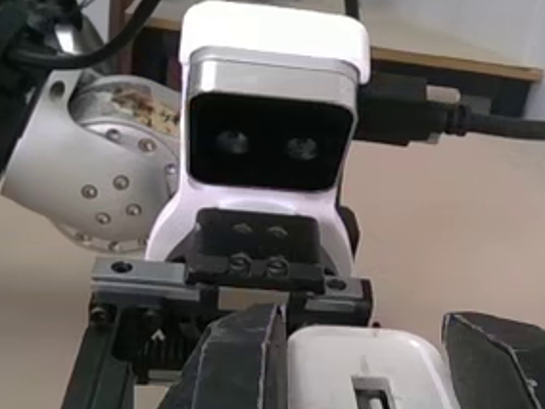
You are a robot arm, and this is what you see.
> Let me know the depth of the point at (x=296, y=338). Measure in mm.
It's 102 mm away.
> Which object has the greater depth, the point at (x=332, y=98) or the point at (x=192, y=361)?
The point at (x=332, y=98), it's more distant.
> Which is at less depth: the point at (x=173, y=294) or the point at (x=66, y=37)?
The closer one is the point at (x=173, y=294).
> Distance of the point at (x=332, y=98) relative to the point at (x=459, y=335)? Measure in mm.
My estimate is 101 mm.
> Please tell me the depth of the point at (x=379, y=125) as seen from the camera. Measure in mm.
207 mm.
